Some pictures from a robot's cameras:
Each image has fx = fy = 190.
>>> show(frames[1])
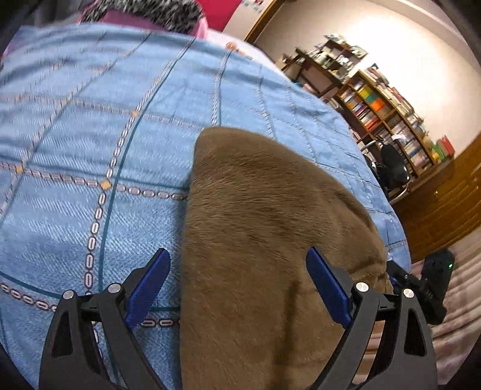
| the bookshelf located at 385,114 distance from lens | 158.4cm. |
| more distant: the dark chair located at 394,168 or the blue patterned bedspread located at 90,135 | The dark chair. |
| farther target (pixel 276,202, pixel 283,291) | Pixel 276,202. |
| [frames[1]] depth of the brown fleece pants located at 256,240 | 12.8cm. |
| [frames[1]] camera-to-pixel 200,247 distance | 11.6cm. |
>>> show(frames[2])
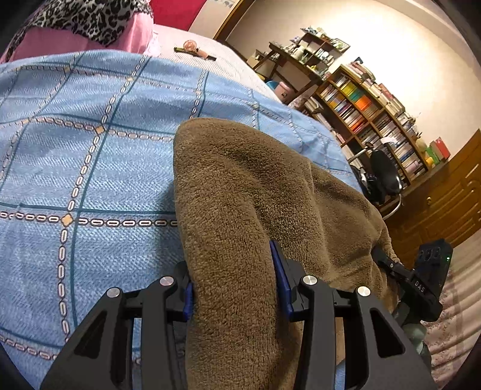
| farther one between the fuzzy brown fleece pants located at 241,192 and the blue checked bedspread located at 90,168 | The blue checked bedspread. |
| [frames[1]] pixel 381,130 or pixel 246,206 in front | Pixel 246,206. |
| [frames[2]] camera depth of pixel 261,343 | 7.3cm. |
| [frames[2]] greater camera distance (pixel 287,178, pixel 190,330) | Pixel 287,178. |
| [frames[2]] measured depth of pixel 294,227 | 13.0cm. |
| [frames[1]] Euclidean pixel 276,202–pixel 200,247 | 6.9cm. |
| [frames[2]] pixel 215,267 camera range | 8.7cm. |
